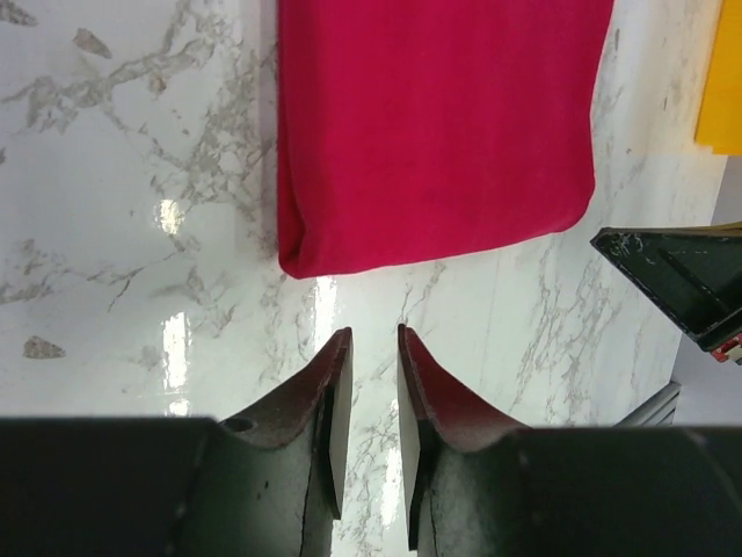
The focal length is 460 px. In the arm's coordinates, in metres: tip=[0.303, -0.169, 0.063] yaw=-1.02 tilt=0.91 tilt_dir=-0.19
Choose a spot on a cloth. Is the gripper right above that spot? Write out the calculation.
Cloth: pixel (434, 116)
Going straight down, the gripper lands at: (286, 299)
Offset right in the picture ≈ 0.069 m
Offset up in the picture ≈ 0.075 m
Picture right, in the arm's axes = (cos(yaw), sin(yaw)) = (cos(-1.02), sin(-1.02)) = (0.523, -0.852)
Picture up, in the arm's axes = (-sin(yaw), cos(yaw)) = (0.852, 0.523)
Move = offset right · picture right + offset up · picture up = 0.069 · (0.523, -0.852) + 0.075 · (0.852, 0.523) = (0.100, -0.020) m
Target = tip + move = (0.303, -0.169) + (0.100, -0.020) = (0.403, -0.189) m
Length of the move = √(0.100² + (-0.020)²) = 0.102 m
Lined up (within 0.02 m)? 0.102 ≥ 0.02, so no
